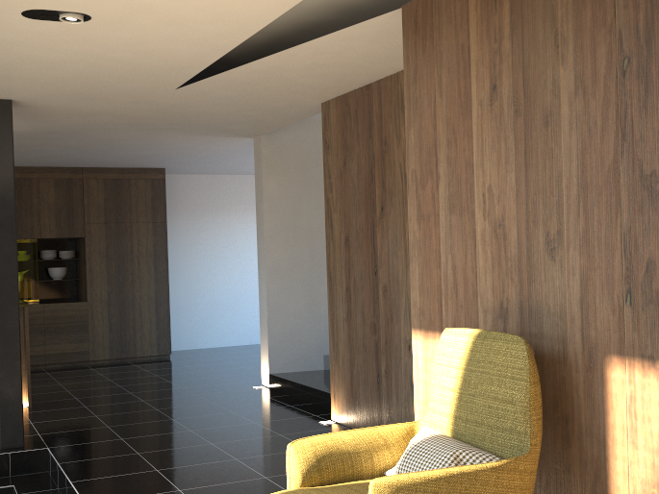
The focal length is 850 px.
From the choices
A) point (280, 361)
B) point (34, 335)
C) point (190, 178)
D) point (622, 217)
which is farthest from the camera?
point (190, 178)

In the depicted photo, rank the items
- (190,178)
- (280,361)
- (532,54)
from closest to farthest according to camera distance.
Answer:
(532,54) < (280,361) < (190,178)

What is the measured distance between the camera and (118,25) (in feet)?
15.1

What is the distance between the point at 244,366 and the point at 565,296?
25.9ft

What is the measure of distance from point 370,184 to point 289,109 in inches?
55.0

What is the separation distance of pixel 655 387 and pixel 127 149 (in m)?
7.86

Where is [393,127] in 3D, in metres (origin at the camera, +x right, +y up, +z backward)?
(0.46, 0.86, -6.13)

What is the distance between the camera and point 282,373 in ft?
29.8

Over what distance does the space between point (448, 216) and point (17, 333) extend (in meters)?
3.95

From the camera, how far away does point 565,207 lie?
3.34 meters

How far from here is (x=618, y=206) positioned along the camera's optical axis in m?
3.09

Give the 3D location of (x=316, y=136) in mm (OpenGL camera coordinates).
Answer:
(-137, 1192, -9259)

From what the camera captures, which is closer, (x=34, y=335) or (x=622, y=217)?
(x=622, y=217)

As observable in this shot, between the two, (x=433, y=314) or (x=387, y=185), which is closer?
(x=433, y=314)

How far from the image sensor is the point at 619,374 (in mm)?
3107

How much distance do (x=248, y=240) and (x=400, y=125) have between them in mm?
7694

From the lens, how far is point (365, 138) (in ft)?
21.4

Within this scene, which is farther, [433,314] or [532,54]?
[433,314]

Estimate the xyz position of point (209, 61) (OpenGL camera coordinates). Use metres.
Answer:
(-0.78, 1.20, -5.51)

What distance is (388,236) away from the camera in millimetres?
6251

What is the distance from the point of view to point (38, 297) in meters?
11.7

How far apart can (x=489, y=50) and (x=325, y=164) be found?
350cm

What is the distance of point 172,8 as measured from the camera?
4308 millimetres
